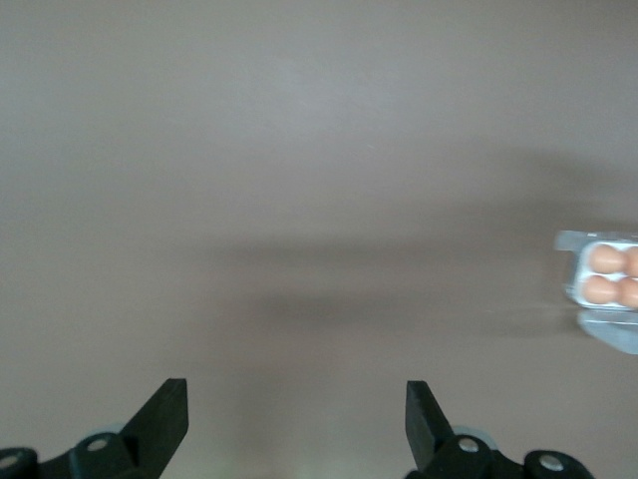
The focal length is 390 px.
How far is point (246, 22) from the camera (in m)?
0.502
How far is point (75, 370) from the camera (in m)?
0.610
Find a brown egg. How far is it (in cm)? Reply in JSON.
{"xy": [608, 259], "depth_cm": 52.9}
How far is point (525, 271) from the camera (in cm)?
58.1
